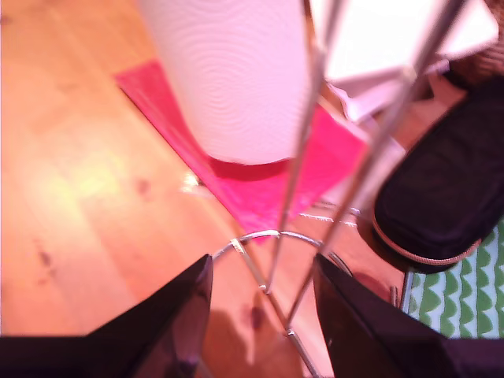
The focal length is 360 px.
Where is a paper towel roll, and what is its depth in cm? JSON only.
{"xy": [233, 55], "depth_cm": 21.6}
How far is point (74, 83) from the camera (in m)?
0.402
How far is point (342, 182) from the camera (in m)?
0.344
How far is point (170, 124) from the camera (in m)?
0.375
